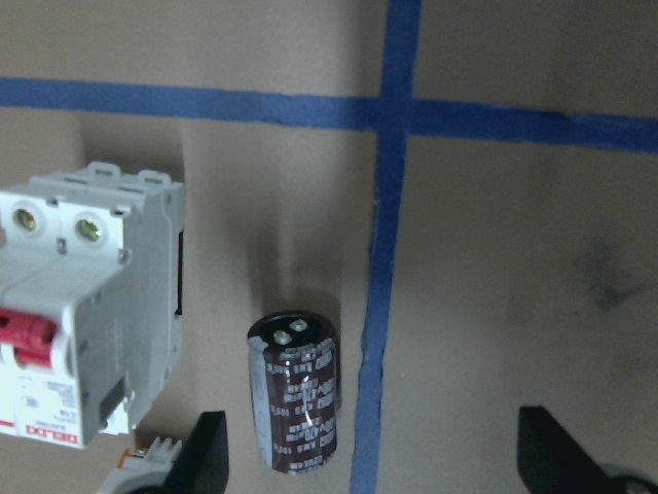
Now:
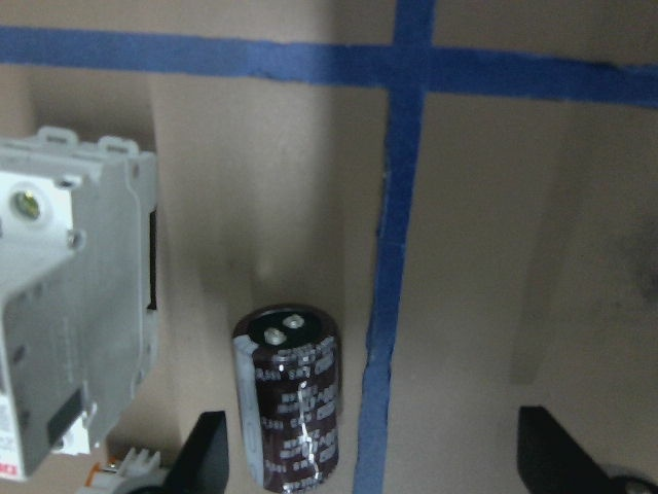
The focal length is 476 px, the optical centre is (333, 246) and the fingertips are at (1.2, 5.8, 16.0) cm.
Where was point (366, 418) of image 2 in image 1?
[362, 411]
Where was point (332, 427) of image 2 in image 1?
[331, 416]
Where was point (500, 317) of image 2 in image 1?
[475, 323]
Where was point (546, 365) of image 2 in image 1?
[518, 365]
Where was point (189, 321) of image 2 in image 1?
[209, 325]
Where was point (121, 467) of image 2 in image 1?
[148, 453]
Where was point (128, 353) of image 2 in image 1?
[159, 351]
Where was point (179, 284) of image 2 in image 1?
[201, 292]
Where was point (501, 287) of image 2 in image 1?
[475, 298]
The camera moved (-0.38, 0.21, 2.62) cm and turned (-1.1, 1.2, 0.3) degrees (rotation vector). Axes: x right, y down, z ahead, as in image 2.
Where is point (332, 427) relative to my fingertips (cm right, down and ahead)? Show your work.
Same point in image 1: (331, 416)
Lens distortion: small
Corrected for the turn = (331, 416) rotated by (1.1, -1.2, -0.3) degrees = (322, 406)
Shift in y = 406 - 427 = -21 px
Pixels from centre = 406 - 246 = 160 px
Depth = (focal length · move down - pixels from centre · move ahead) / shift = (476 · 0.21 - 160 · 2.62) / (-21) = (99.96 - 419.2) / (-21) = -319.24 / (-21) = 15.2 cm
Right of the camera = (x - centre x) · depth / focal length = (332 - 333) · 15.2 / 476 = 0.0 cm
Down from the camera = (y - centre y) · depth / focal length = (427 - 246) · 15.2 / 476 = 5.8 cm
Offset = (right, down, depth) - fingertips = (0.0, 5.8, 15.2) - (1.2, 5.8, 16.0) = (-1.2, 0.0, -0.8) cm
Between the fingers? yes
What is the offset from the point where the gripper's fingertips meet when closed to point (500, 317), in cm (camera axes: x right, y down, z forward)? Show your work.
Same point in image 1: (475, 323)
Lens distortion: small
Corrected for the turn = (475, 323) rotated by (1.1, -1.2, -0.3) degrees = (464, 313)
Shift in x = 464 - 500 = -36 px
Pixels from centre = 464 - 333 = 131 px
Depth = (focal length · move right - pixels from centre · move ahead) / shift = (476 · (-0.38) - 131 · 2.62) / (-36) = (-180.88 - 343.22) / (-36) = -524.1 / (-36) = 14.6 cm
Right of the camera = (x - centre x) · depth / focal length = (500 - 333) · 14.6 / 476 = 5.1 cm
Down from the camera = (y - centre y) · depth / focal length = (317 - 246) · 14.6 / 476 = 2.2 cm
Offset = (right, down, depth) - fingertips = (5.1, 2.2, 14.6) - (1.2, 5.8, 16.0) = (3.9, -3.6, -1.4) cm
Between the fingers? no
